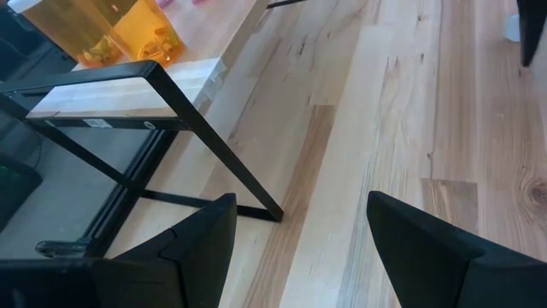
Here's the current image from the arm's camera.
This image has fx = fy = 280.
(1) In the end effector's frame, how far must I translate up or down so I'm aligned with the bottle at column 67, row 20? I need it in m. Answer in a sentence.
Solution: The gripper's vertical error to the bottle at column 67, row 20, expressed in its own frame, is 0.081 m up.
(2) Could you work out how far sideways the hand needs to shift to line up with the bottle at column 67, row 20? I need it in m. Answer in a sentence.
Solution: The horizontal offset in the image from the tool tip to the bottle at column 67, row 20 is 0.169 m left.
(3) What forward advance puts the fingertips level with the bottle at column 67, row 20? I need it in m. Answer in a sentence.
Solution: The fingertips would draw even with the bottle at column 67, row 20 after a forward move of 0.132 m.
